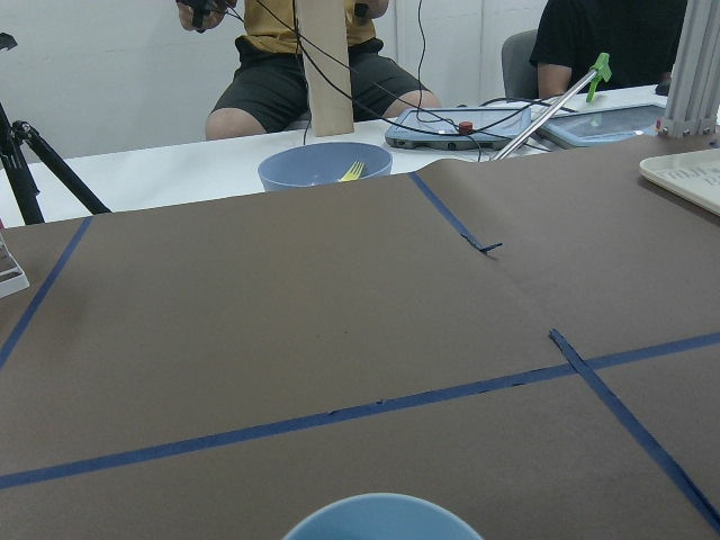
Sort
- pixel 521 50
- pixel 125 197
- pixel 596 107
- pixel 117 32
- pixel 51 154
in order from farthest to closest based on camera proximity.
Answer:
pixel 117 32, pixel 521 50, pixel 596 107, pixel 125 197, pixel 51 154

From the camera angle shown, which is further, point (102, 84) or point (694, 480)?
point (102, 84)

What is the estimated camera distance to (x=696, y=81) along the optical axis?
673 mm

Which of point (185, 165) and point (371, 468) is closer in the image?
point (371, 468)

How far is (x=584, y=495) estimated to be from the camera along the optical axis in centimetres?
26.2

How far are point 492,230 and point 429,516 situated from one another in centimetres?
38.1

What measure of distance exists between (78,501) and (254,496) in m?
0.097

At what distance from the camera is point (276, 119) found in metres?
1.396

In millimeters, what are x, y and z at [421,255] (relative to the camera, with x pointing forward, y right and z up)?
(488, 57, 16)

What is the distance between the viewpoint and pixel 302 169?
0.815m

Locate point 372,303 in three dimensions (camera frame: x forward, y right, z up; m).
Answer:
(0.425, 0.010, -0.025)

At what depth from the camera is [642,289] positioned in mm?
414

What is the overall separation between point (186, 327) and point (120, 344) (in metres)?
0.049

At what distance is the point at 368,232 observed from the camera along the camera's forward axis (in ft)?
1.765

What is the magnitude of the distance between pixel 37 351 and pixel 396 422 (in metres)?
0.284

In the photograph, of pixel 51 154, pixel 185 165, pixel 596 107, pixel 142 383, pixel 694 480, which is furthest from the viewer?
pixel 596 107

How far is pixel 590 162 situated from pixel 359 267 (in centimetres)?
37.2

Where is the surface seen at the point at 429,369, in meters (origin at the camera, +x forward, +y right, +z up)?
(0.351, 0.046, -0.065)

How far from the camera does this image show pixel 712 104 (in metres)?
0.691

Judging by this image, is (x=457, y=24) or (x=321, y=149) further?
(x=457, y=24)

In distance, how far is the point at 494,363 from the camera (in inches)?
13.82

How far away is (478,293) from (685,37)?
1.642 feet

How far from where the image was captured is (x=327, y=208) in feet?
1.961
